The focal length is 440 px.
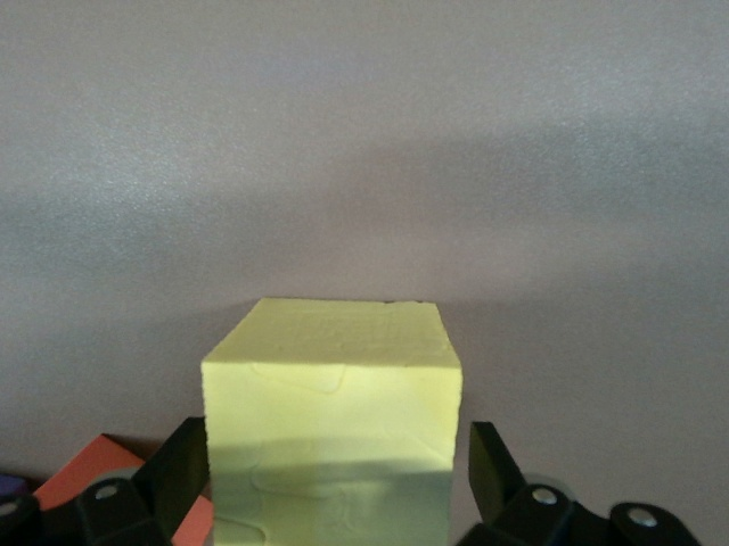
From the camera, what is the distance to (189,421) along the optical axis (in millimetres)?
144

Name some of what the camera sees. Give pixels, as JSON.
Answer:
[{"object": "orange foam cube", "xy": [85, 479]}]

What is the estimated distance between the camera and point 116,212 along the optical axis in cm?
15.9

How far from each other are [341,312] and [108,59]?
0.380 ft

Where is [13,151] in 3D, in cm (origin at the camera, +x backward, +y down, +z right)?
(-15.5, -4.5, -12.6)

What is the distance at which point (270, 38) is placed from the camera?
14.4 centimetres

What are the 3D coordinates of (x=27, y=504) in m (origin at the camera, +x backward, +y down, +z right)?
(-0.098, 0.051, -0.076)

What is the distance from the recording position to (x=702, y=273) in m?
0.16

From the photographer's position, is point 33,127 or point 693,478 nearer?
point 33,127

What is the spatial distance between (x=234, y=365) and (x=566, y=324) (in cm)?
12.0

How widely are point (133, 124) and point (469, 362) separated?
148mm

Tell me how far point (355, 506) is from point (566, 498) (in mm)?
52

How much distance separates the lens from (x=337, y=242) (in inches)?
6.26

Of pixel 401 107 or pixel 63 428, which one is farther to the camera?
pixel 63 428

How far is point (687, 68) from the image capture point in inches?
5.61

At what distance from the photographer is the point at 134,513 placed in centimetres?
9.4

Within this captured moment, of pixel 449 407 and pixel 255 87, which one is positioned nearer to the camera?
pixel 449 407

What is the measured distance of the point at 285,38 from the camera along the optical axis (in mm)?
144
